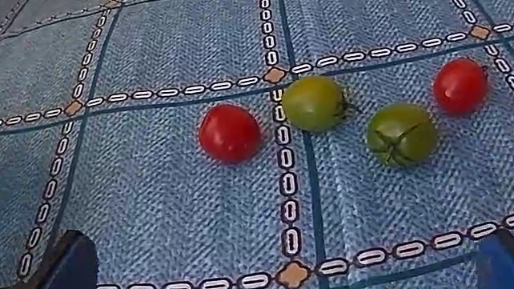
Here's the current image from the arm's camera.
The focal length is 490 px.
Question: will need to grip the green fruit near [401, 134], how wide is it
Give it in meters. Digits only.
Answer: 0.032

